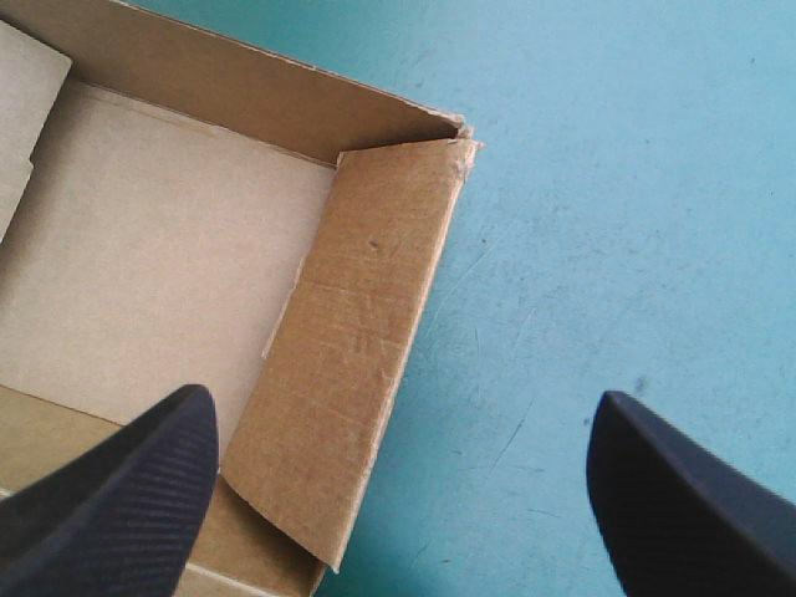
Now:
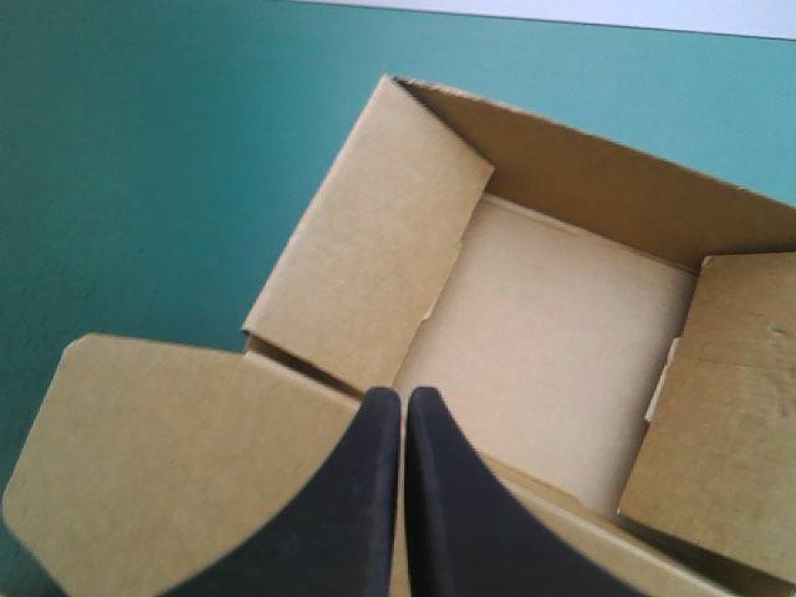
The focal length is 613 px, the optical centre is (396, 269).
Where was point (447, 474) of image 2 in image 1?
on the gripper
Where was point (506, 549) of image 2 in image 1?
on the gripper
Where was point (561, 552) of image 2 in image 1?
on the gripper
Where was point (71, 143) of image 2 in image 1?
out of view
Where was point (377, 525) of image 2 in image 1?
on the gripper
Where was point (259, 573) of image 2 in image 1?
on the gripper
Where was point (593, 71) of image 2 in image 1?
out of view
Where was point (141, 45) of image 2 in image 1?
out of view
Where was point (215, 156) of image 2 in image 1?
out of view
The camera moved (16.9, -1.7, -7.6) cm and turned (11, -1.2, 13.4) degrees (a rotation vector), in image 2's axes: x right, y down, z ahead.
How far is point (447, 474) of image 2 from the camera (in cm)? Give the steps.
Match in image 1: it moves with the camera, so can't triangulate
Depth by eye ≈ 8.7 cm
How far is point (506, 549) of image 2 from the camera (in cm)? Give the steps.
Match in image 1: it moves with the camera, so can't triangulate
Depth by eye ≈ 6.9 cm
